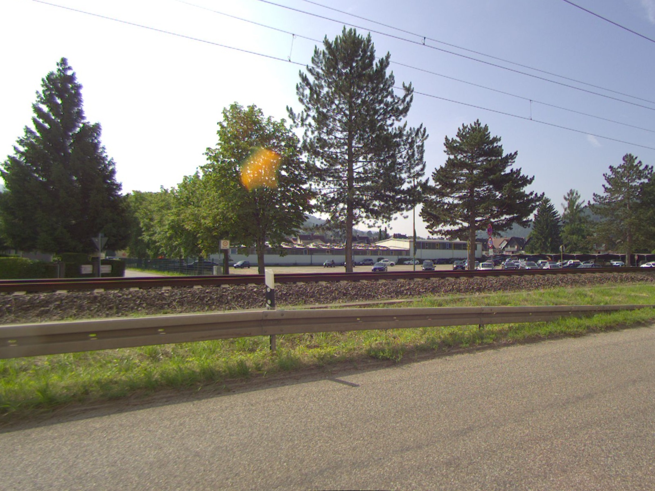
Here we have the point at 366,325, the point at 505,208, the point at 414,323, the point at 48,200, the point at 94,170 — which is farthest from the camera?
the point at 505,208

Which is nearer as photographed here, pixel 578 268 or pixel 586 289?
pixel 586 289

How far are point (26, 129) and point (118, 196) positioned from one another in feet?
20.4

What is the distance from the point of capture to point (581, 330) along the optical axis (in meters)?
7.39

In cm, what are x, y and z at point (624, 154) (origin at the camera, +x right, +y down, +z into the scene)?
(3341, -987, 4304)

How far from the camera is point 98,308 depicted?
777 cm

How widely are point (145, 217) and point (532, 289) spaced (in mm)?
52883

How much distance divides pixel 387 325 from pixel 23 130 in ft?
97.1

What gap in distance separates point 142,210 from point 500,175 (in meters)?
44.4

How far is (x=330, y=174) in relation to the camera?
25.5 meters

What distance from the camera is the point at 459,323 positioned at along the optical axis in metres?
6.84

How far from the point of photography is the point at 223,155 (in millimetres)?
28769

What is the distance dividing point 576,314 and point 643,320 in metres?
1.64

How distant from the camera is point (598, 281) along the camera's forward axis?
14.4 meters

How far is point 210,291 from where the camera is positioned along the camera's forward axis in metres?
8.99

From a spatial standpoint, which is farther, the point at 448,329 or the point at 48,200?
the point at 48,200

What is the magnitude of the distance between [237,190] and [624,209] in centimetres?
4156

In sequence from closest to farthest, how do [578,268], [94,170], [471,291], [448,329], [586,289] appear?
[448,329], [471,291], [586,289], [578,268], [94,170]

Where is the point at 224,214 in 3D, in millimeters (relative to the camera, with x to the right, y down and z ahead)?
(-6006, -1783, 24367)

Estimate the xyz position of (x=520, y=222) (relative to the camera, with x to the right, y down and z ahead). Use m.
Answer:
(16.36, -1.86, 33.11)

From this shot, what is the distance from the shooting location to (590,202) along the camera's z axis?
150 ft

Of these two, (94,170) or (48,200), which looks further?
(94,170)

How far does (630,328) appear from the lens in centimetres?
793
